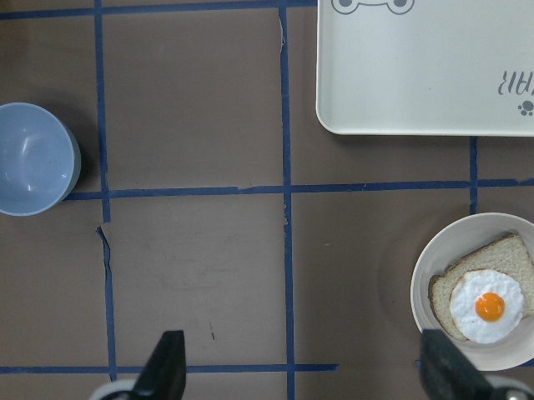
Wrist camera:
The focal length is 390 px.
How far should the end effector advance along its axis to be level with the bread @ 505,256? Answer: 317 mm
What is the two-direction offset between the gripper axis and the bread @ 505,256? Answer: 282 mm right; 45 mm down
